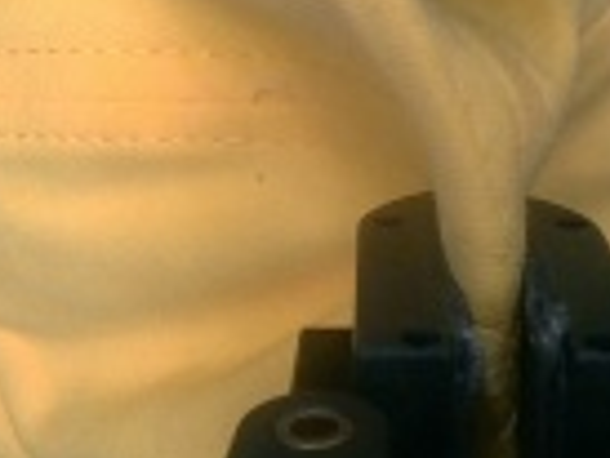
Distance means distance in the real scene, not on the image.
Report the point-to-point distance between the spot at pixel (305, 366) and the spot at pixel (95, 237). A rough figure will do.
6 centimetres.
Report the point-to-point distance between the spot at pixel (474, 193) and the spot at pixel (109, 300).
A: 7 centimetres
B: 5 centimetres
A
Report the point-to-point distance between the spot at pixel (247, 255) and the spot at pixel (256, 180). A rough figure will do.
1 centimetre.
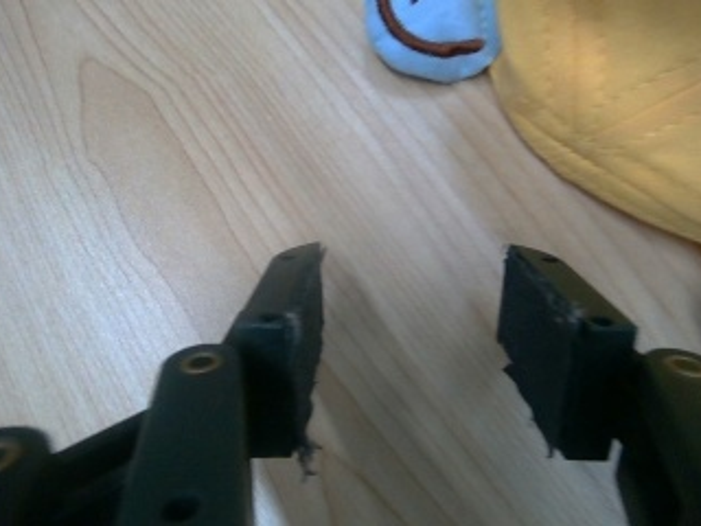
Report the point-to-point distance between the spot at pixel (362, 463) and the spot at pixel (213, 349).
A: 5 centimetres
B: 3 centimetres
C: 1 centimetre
A
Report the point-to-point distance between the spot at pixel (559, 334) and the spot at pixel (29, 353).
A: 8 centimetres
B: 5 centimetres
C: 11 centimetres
C
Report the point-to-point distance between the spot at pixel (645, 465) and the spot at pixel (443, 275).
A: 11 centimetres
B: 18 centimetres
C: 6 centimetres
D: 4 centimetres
C
